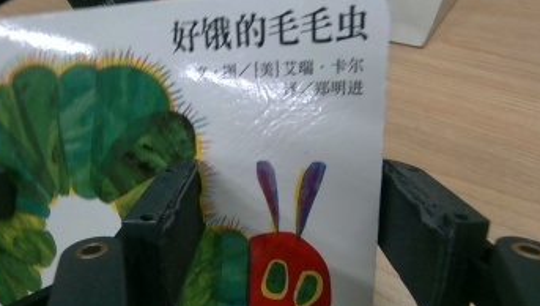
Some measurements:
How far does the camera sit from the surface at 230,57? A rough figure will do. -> About 9 centimeters.
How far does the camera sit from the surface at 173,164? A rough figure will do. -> About 9 centimeters.
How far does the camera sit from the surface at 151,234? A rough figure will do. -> About 6 centimeters.
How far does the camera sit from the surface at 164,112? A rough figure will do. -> About 9 centimeters.
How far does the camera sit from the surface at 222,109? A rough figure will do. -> About 9 centimeters.
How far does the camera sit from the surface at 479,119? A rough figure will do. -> About 18 centimeters.
